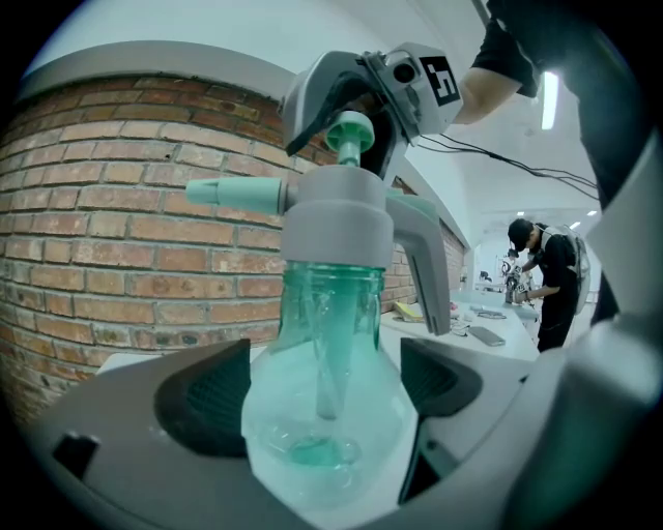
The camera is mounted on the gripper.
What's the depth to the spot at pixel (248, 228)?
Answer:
Depth: 33.6 cm.
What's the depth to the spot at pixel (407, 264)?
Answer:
Depth: 82.0 cm.
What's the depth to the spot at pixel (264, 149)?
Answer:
Depth: 34.2 cm.
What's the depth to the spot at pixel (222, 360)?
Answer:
Depth: 6.6 cm.
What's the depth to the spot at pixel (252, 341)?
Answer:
Depth: 34.1 cm.
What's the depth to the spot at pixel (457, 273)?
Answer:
Depth: 188.9 cm.
